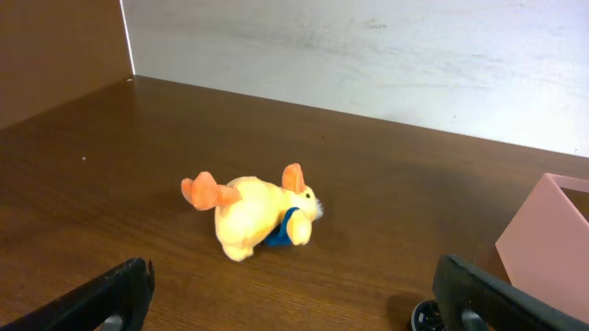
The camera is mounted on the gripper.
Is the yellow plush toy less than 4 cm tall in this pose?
no
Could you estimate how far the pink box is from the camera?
around 26.4 cm
